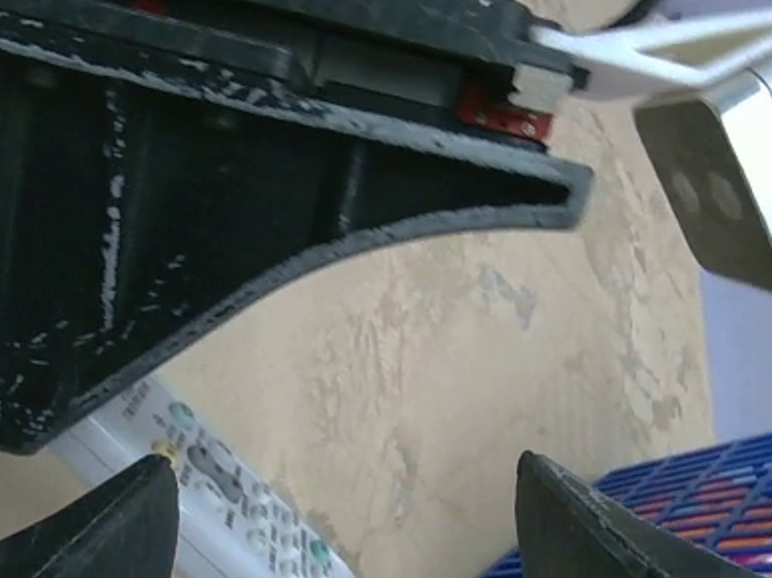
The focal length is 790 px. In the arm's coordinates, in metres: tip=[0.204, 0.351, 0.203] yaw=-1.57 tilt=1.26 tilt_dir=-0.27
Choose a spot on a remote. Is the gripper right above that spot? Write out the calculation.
Remote: at (250, 557)
Going straight down, the gripper lands at: (226, 493)
Offset right in the picture ≈ 0.003 m
Offset up in the picture ≈ -0.014 m
Picture right, in the arm's axes = (cos(yaw), sin(yaw)) = (cos(-1.57), sin(-1.57)) = (0.001, -1.000)
Picture up, in the arm's axes = (-sin(yaw), cos(yaw)) = (1.000, 0.001)
Move = offset right · picture right + offset up · picture up = 0.003 · (0.001, -1.000) + (-0.014) · (1.000, 0.001) = (-0.014, -0.003) m
New position = tip + move = (0.204, 0.351) + (-0.014, -0.003) = (0.190, 0.348) m
Length of the move = √((-0.014)² + (-0.003)²) = 0.014 m
Lined up (within 0.02 m)? 0.014 < 0.02, so yes
